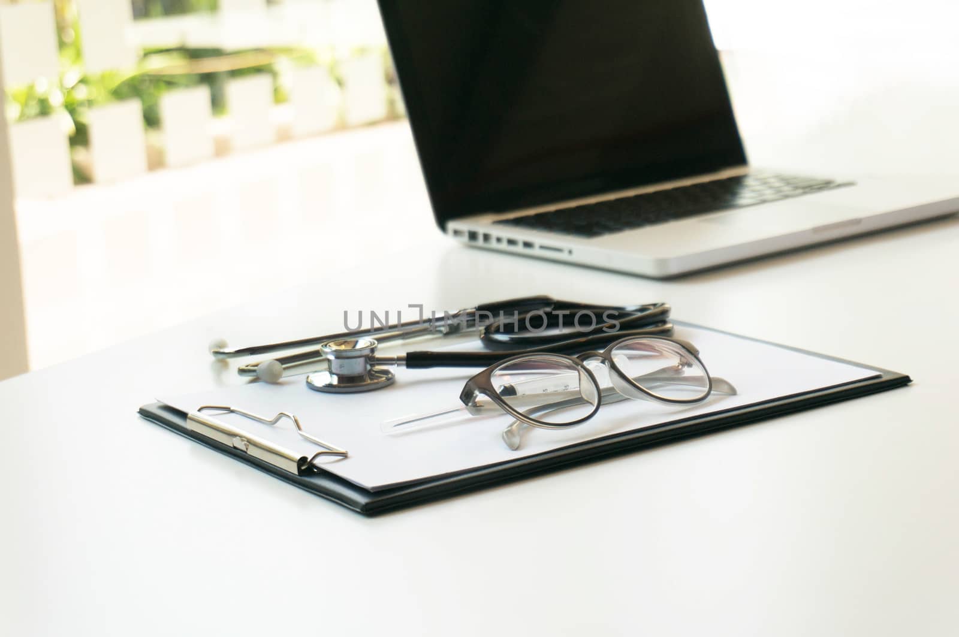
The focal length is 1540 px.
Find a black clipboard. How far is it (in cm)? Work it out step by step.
Pixel: (542, 459)
Edge pixels: (151, 419), (910, 379)
Apparent span = √((910 − 151)² + (419 − 379)²) = 760 px
True span ≈ 34.4 cm
Depth = focal length × true span / apparent span = 1540 × 34.4 / 760 = 69.7 cm
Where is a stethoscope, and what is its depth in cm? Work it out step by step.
Pixel: (494, 335)
Edge pixels: (214, 354), (666, 312)
Apparent span = √((666 − 214)² + (354 − 312)²) = 454 px
True span ≈ 25.0 cm
Depth = focal length × true span / apparent span = 1540 × 25.0 / 454 = 84.8 cm
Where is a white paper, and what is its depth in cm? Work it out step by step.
Pixel: (482, 432)
Edge pixels: (160, 399), (875, 375)
Apparent span = √((875 − 160)² + (399 − 375)²) = 715 px
True span ≈ 34.4 cm
Depth = focal length × true span / apparent span = 1540 × 34.4 / 715 = 74.1 cm
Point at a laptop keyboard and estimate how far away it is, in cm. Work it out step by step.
Pixel: (671, 204)
Edge pixels: (495, 222), (846, 184)
Apparent span = √((846 − 495)² + (222 − 184)²) = 353 px
True span ≈ 26.6 cm
Depth = focal length × true span / apparent span = 1540 × 26.6 / 353 = 116.0 cm
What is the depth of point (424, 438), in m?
0.710
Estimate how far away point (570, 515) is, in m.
0.654
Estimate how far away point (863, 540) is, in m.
0.631
